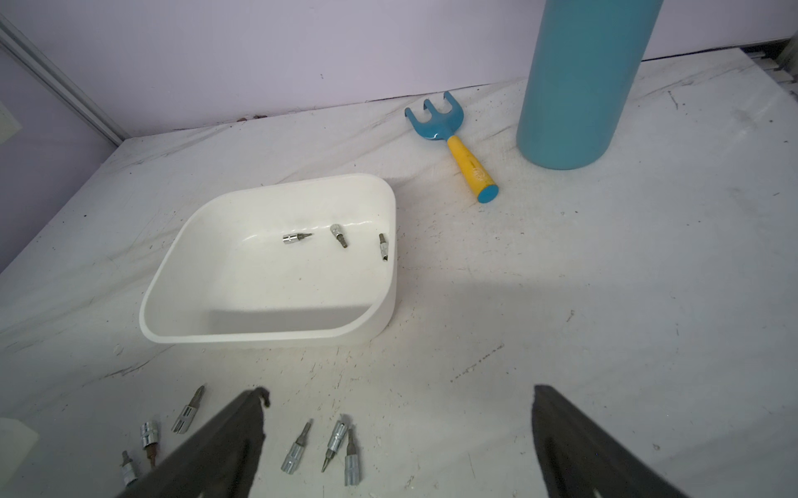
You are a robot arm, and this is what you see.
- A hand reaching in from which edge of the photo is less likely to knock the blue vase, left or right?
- Left.
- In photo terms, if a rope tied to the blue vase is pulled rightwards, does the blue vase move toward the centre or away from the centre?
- Away from the centre.
